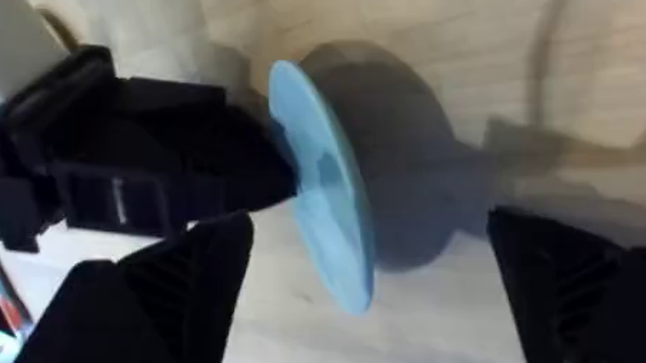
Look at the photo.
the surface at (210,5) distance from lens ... 28.3 centimetres
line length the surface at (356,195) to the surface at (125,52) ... 24.8 centimetres
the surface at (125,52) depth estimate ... 35.9 centimetres
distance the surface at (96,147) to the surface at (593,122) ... 20.1 centimetres
